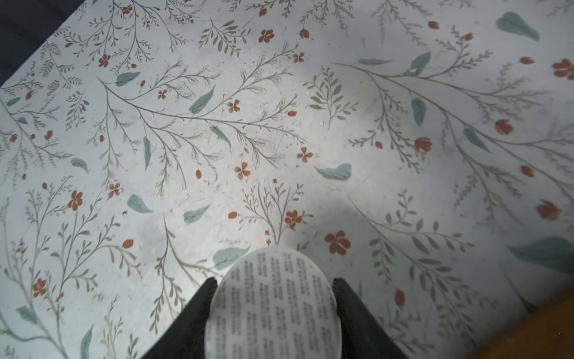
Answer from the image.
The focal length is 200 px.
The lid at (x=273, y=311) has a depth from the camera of 7.4 cm.
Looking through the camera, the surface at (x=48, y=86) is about 24.6 cm away.
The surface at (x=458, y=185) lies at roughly 14.5 cm from the camera.
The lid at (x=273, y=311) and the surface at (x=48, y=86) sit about 38.7 cm from each other.
